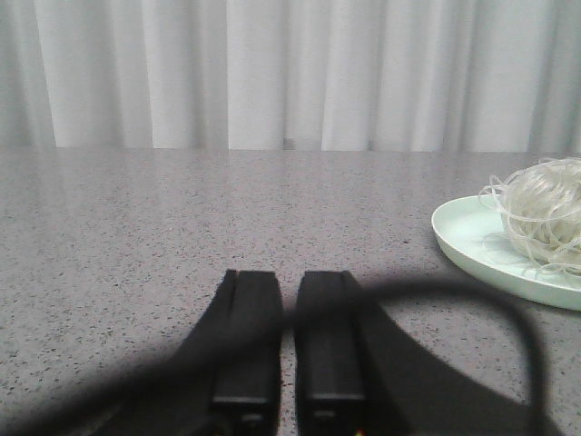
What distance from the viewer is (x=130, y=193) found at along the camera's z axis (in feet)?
1.72

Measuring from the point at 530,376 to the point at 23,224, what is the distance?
44.2 centimetres

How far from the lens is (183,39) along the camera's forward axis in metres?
0.69

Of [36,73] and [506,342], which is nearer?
[506,342]

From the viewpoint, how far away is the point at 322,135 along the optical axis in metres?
0.73

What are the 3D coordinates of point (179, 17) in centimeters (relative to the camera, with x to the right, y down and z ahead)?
(-16.8, -27.0, 67.3)

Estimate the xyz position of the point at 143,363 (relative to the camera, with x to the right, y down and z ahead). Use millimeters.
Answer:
(-81, 91, 247)

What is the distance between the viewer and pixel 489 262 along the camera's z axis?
1.155 feet

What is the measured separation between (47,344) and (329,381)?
0.24 metres

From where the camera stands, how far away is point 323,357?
3.25 inches

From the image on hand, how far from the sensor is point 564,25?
2.215 feet

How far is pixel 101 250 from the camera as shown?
38.2 cm

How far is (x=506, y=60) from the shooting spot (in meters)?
0.68

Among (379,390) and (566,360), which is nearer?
(379,390)

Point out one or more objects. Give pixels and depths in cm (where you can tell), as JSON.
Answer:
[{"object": "vermicelli", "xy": [545, 213], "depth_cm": 32.2}, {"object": "blurred dark cable", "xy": [508, 313]}]

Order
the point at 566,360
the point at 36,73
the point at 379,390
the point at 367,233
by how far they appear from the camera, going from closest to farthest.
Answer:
the point at 379,390 < the point at 566,360 < the point at 367,233 < the point at 36,73

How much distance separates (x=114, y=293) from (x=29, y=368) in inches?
3.07

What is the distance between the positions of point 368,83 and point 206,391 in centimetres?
67.6
